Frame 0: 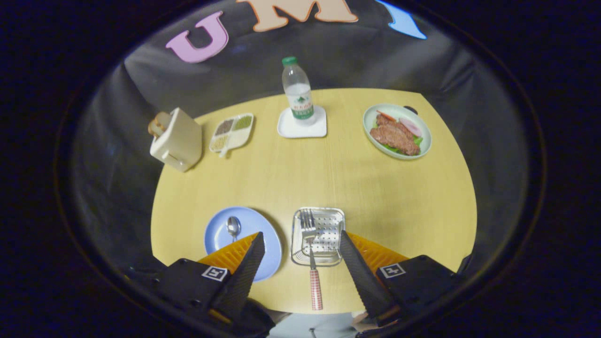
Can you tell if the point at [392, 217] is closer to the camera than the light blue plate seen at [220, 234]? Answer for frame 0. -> Yes.
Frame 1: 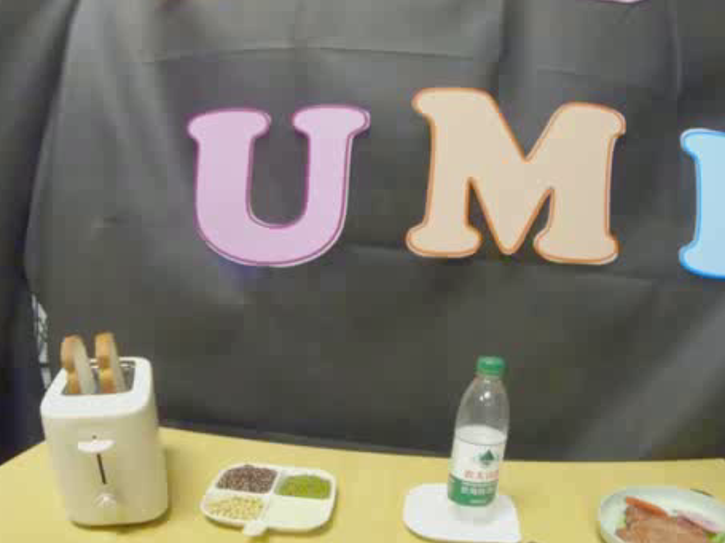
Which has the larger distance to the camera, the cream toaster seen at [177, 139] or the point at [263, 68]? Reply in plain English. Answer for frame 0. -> The farther one is the point at [263, 68].
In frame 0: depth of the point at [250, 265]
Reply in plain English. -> 93 mm from the camera.
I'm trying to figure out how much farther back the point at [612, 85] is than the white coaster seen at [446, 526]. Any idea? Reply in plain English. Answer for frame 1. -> About 251 mm.
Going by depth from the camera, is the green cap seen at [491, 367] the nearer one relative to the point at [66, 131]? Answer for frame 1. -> Yes.
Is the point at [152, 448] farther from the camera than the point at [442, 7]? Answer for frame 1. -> No.
